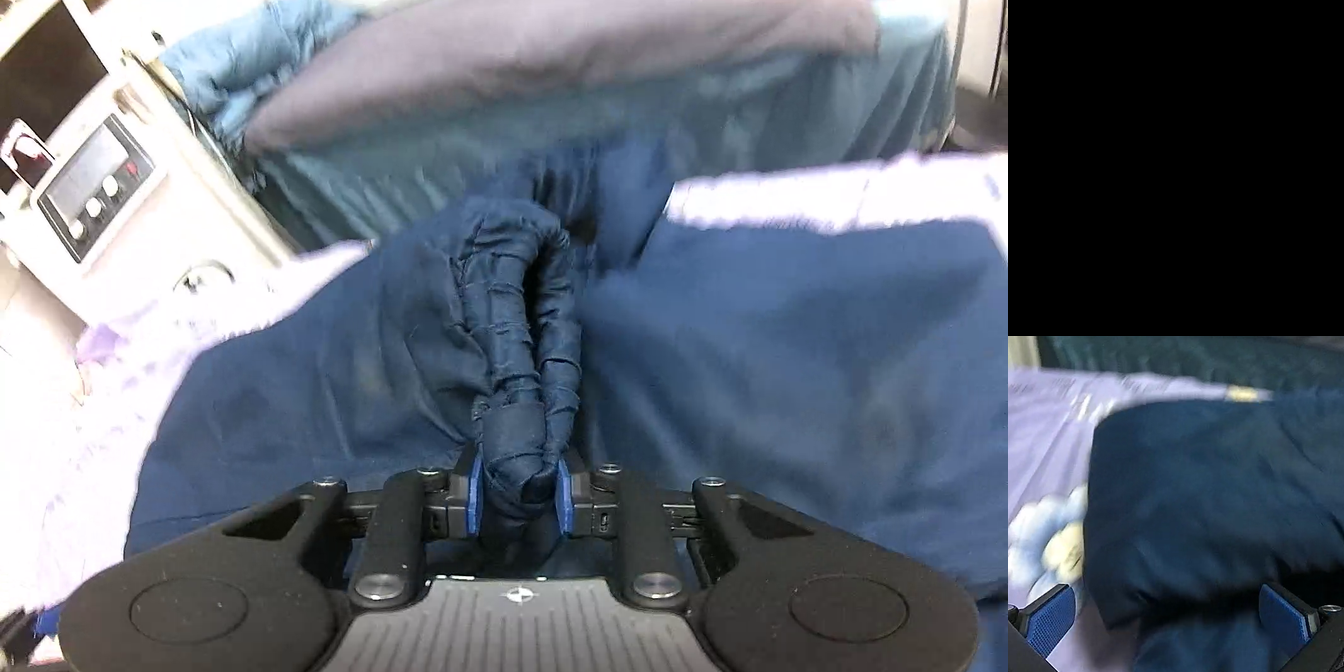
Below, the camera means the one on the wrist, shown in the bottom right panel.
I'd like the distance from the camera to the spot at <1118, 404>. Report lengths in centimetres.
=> Maybe 41.6 centimetres.
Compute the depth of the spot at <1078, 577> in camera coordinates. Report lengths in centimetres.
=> Its depth is about 27.9 centimetres.
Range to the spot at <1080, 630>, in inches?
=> That's 9.9 inches.
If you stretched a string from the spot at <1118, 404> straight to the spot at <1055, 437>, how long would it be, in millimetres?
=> It's about 85 millimetres.
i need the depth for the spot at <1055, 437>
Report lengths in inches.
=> The depth is 14.8 inches.
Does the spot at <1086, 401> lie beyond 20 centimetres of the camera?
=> yes
